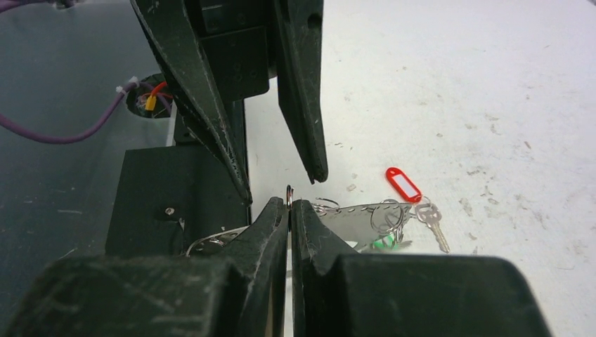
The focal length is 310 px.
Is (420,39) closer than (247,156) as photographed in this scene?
No

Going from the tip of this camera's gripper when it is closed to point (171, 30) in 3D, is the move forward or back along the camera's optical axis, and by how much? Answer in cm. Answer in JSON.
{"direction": "back", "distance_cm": 1.9}

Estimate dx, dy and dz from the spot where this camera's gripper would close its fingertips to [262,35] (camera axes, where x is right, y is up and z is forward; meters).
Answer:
(-0.016, 0.093, 0.022)

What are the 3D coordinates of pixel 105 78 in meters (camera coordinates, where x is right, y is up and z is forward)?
(-0.267, 0.126, 0.424)

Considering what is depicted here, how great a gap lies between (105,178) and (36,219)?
0.07 m

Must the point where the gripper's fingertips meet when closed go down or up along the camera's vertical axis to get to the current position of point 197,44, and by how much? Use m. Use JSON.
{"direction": "up", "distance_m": 0.073}

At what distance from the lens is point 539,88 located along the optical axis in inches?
17.51

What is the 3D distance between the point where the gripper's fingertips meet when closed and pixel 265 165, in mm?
200

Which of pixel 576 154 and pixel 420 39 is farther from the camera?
pixel 420 39

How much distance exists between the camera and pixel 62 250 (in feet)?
0.91

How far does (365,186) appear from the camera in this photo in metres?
0.33

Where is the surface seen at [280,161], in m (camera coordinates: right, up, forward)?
(-0.017, 0.008, 0.350)

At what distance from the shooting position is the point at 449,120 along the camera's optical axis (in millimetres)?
398

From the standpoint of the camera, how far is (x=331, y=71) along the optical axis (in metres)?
0.45

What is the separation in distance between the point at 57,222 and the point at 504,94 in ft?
1.88

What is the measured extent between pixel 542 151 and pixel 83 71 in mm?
623

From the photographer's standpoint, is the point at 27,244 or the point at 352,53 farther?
the point at 352,53

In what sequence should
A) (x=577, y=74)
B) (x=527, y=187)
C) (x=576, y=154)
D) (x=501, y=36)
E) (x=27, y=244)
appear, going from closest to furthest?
(x=27, y=244) → (x=527, y=187) → (x=576, y=154) → (x=577, y=74) → (x=501, y=36)

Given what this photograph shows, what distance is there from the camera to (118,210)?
0.30 m

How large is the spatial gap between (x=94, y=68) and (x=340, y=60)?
0.36 metres

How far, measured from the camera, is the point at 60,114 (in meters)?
0.38

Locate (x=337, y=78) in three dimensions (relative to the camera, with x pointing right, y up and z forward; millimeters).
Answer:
(61, 130, 441)

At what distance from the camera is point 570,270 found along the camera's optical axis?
285mm

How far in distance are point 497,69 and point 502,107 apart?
93 mm

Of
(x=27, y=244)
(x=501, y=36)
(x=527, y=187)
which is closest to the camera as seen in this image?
(x=27, y=244)

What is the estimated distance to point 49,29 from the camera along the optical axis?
0.49m

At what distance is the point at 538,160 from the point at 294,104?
0.36m
